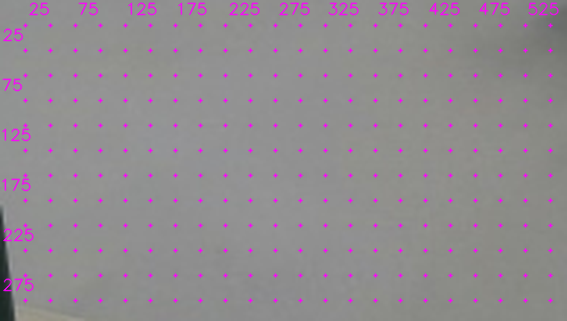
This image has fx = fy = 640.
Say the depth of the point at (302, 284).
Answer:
8.1 inches
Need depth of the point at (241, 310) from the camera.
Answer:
7.6 inches
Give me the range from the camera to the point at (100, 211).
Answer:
8.3 inches
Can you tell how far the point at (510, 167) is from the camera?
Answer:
10.8 inches
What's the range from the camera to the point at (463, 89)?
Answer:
12.4 inches
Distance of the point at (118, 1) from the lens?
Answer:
12.3 inches
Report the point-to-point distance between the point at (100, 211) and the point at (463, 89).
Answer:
7.4 inches
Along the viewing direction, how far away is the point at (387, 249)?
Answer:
8.8 inches
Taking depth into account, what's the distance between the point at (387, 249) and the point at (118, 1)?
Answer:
7.2 inches
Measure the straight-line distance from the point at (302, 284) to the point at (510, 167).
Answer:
4.7 inches
